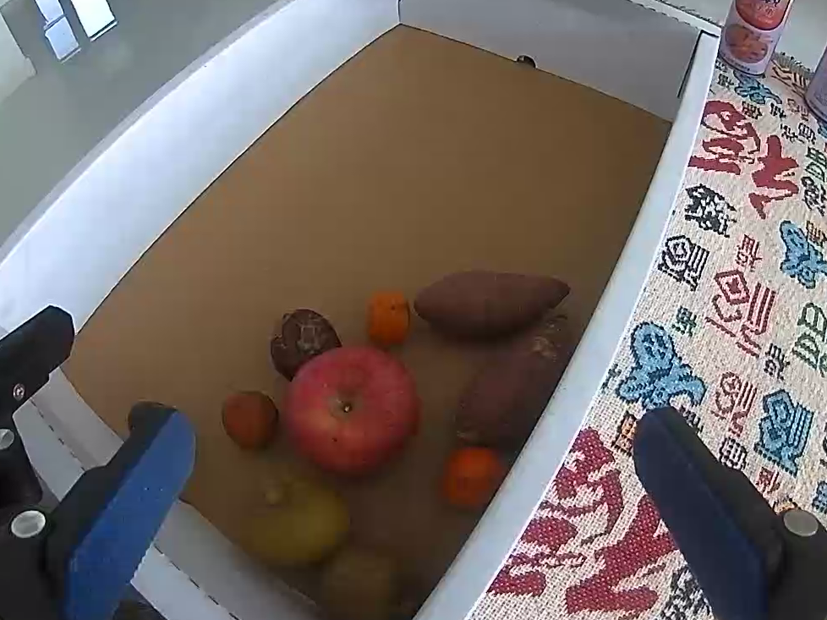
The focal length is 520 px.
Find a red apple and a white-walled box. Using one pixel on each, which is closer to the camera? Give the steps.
Red apple: at (350, 408), depth ≈ 24.3 cm
White-walled box: at (133, 178), depth ≈ 31.2 cm
Compare the depths: 24.3 < 31.2
Closer to the camera: red apple
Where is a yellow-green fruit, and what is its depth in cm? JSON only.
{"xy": [298, 517], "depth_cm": 23.1}
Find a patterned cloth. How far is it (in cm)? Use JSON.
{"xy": [826, 356], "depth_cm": 28.1}
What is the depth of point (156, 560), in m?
0.161
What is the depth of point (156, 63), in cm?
154.1
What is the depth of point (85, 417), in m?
0.262
